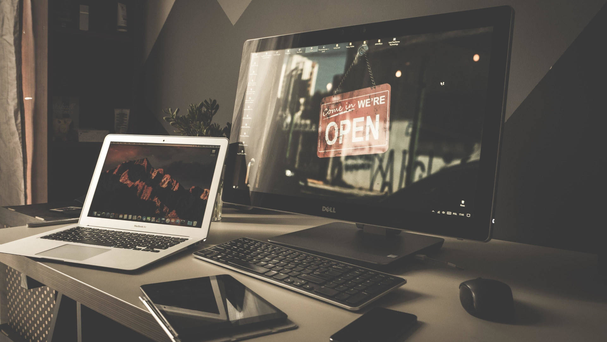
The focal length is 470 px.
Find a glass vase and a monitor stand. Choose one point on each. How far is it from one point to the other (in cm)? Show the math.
Glass vase: pixel (218, 204), depth ≈ 123.6 cm
Monitor stand: pixel (360, 241), depth ≈ 95.9 cm
Offset in the image plane ≈ 34.1 cm
Depth offset = 123.6 - 95.9 = 27.7 cm
Distance = sqrt(offset in the image plane^2 + depth offset^2) = sqrt(34.1^2 + 27.7^2) = 43.9 cm
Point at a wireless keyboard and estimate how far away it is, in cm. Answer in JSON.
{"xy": [303, 272], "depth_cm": 75.9}
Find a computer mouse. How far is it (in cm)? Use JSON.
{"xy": [487, 299], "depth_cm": 64.8}
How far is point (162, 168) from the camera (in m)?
1.108
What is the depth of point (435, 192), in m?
0.857
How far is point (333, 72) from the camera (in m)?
1.011
